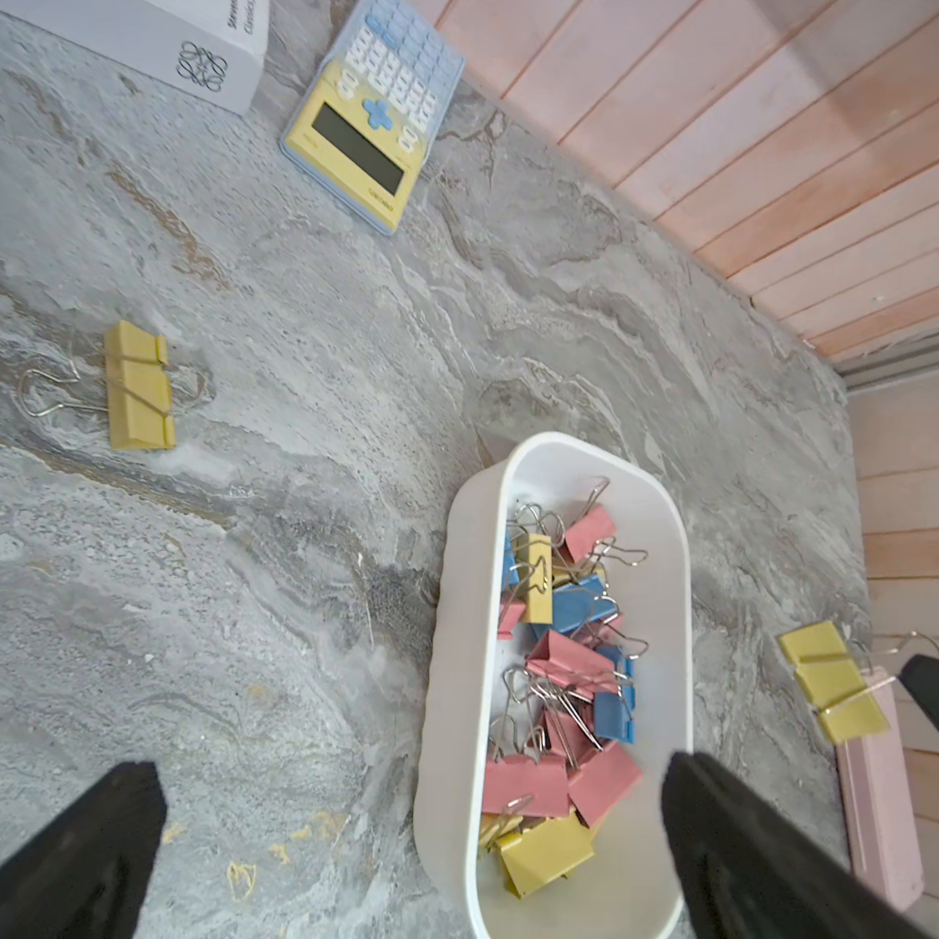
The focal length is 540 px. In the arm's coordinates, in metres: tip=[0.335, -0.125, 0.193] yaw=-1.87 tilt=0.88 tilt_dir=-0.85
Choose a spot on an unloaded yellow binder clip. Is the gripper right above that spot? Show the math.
Unloaded yellow binder clip: at (140, 417)
Where the gripper would land: (201, 680)
Gap right in the image ~ -0.038 m
Gap up in the image ~ 0.103 m
Image right, in the arm's axes = (cos(yaw), sin(yaw)) = (cos(-1.87), sin(-1.87)) = (-0.295, -0.956)
Image up, in the arm's axes = (-sin(yaw), cos(yaw)) = (0.956, -0.295)
Move = gap right * image right + gap up * image up = -0.038 * (-0.295, -0.956) + 0.103 * (0.956, -0.295) = (0.110, 0.006) m
New position = tip + move = (0.335, -0.125) + (0.110, 0.006) = (0.445, -0.119) m
Length of the move = sqrt(0.110**2 + 0.006**2) = 0.110 m
Lined up (within 0.02 m)? 0.110 >= 0.02, so no
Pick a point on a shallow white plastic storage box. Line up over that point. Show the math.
Shallow white plastic storage box: at (620, 897)
Where the gripper would land: (201, 680)
Gap right in the image ~ 0.226 m
Gap up in the image ~ -0.119 m
Image right, in the arm's axes = (cos(yaw), sin(yaw)) = (cos(-1.87), sin(-1.87)) = (-0.295, -0.956)
Image up, in the arm's axes = (-sin(yaw), cos(yaw)) = (0.956, -0.295)
Move = gap right * image right + gap up * image up = 0.226 * (-0.295, -0.956) + (-0.119) * (0.956, -0.295) = (-0.180, -0.181) m
New position = tip + move = (0.335, -0.125) + (-0.180, -0.181) = (0.155, -0.306) m
Length of the move = sqrt((-0.180)**2 + (-0.181)**2) = 0.255 m
Lined up before the move (within 0.02 m)? 0.255 >= 0.02, so no
